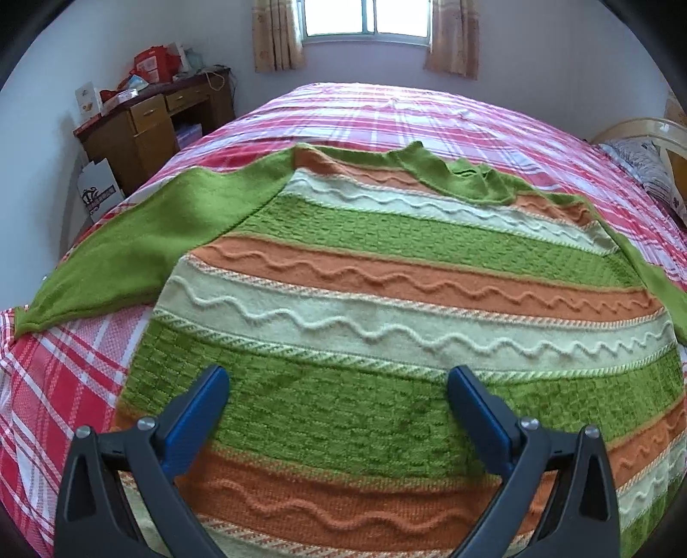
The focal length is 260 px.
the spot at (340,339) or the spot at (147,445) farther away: The spot at (340,339).
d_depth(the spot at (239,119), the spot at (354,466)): 399 mm.
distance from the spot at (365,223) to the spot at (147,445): 170 mm.
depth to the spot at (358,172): 223 mm.
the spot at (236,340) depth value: 115 mm.
